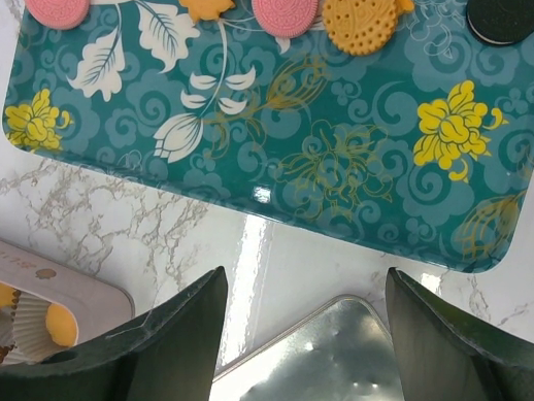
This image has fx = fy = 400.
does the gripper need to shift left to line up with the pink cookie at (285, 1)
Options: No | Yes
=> Yes
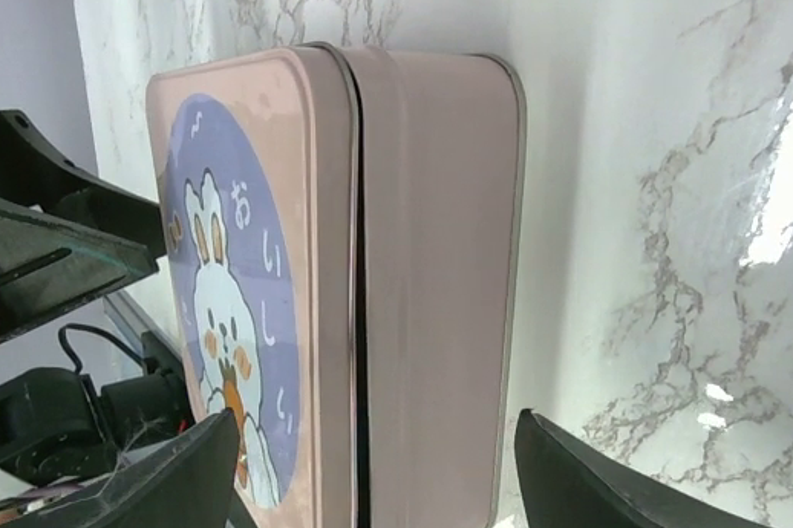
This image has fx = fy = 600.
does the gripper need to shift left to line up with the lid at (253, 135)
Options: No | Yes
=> Yes
